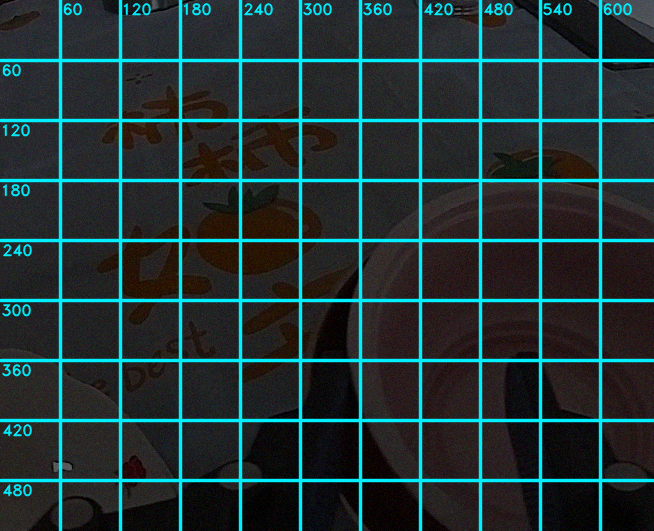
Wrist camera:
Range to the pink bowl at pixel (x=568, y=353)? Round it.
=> approximately 0.16 meters
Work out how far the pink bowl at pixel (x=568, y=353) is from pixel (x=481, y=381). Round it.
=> approximately 0.03 meters
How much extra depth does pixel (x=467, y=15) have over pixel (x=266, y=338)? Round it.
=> approximately 0.23 meters
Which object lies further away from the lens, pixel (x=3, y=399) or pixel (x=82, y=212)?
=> pixel (x=82, y=212)
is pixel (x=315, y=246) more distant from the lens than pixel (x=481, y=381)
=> yep
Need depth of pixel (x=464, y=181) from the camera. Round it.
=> approximately 0.28 meters
